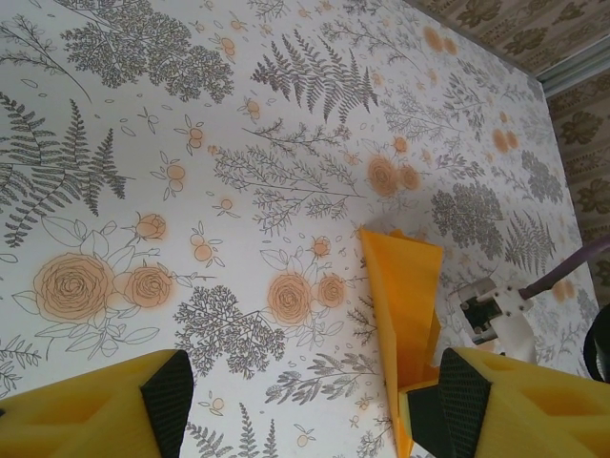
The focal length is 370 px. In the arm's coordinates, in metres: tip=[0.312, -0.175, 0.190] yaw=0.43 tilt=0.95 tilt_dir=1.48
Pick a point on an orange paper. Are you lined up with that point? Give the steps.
Orange paper: pixel (403, 264)
Spot straight below the gripper: (155, 360)
Gap right in the picture ~ 0.192 m
Gap up in the picture ~ 0.078 m
Picture right, in the arm's axes = (cos(yaw), sin(yaw)) = (cos(0.43), sin(0.43)) = (0.909, 0.417)
Picture up, in the arm's axes = (-sin(yaw), cos(yaw)) = (-0.417, 0.909)
Move = gap right * picture right + gap up * picture up = 0.192 * (0.909, 0.417) + 0.078 * (-0.417, 0.909) = (0.142, 0.151) m
Target = tip + move = (0.312, -0.175) + (0.142, 0.151) = (0.454, -0.024) m
Length of the move = sqrt(0.142**2 + 0.151**2) = 0.207 m
Lined up (within 0.02 m)? 0.207 >= 0.02, so no
